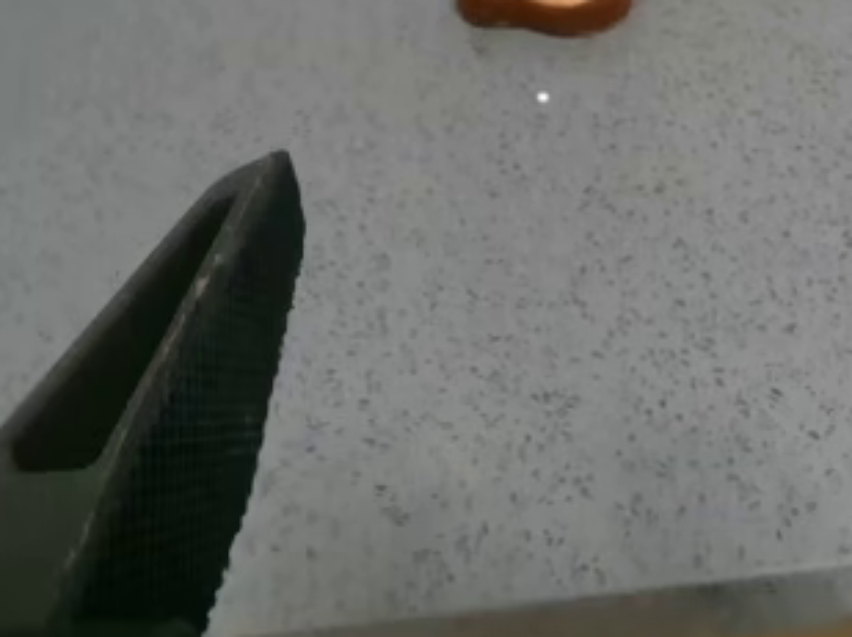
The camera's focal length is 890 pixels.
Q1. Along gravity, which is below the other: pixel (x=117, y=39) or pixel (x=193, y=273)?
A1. pixel (x=117, y=39)

